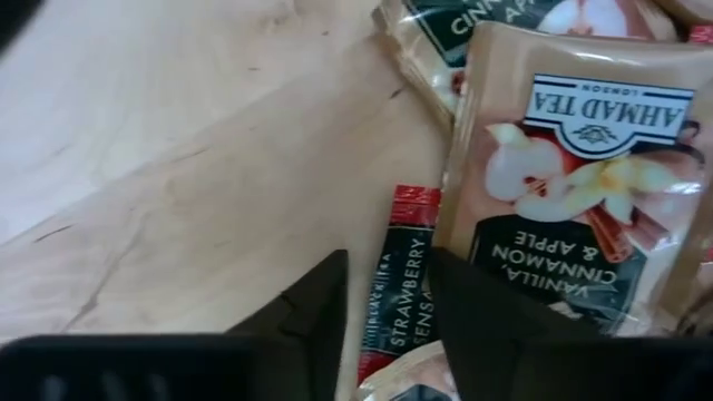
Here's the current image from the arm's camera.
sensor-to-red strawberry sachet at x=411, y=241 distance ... 4 in
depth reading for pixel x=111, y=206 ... 4 in
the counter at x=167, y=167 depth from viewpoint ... 4 in
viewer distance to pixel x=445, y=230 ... 4 in
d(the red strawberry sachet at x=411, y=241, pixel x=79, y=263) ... 4 in
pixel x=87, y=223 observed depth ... 4 in
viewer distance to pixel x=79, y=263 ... 4 in
